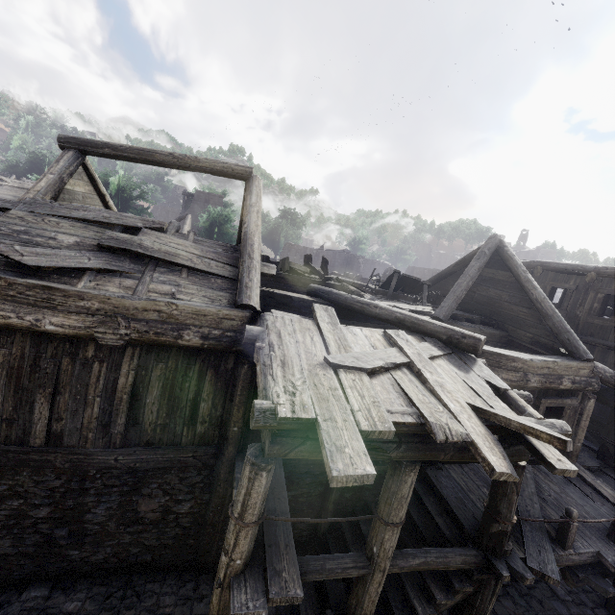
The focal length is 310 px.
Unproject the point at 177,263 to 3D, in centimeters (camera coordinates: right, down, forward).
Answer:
(-261, -88, 617)

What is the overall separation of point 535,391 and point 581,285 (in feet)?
26.5

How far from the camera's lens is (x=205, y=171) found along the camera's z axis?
883 centimetres

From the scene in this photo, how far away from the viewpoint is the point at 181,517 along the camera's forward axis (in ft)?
20.9

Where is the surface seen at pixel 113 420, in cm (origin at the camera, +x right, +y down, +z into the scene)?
(-349, 203, 554)

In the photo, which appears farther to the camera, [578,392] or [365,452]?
[578,392]

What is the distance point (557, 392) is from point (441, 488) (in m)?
4.41

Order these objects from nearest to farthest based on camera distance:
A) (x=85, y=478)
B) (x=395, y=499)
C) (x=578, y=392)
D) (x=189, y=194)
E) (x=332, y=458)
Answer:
(x=332, y=458) < (x=395, y=499) < (x=85, y=478) < (x=578, y=392) < (x=189, y=194)

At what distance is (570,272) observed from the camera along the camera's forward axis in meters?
13.5

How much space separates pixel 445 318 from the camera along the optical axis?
9.60 meters

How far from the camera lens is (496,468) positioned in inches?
143

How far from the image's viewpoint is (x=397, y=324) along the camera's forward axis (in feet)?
24.6

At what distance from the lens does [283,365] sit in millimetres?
4527

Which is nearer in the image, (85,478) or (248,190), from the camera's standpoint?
(85,478)

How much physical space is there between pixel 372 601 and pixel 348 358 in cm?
391

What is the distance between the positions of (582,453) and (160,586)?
12.6 metres

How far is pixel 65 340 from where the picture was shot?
5191 mm

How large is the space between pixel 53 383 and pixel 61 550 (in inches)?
138

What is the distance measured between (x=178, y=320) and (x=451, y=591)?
682cm

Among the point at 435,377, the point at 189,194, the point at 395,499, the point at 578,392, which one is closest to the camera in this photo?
the point at 395,499

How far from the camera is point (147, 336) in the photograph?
5359mm

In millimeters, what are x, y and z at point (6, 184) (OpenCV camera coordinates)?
(-23543, -9575, 24031)

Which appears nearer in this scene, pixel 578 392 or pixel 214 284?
pixel 214 284
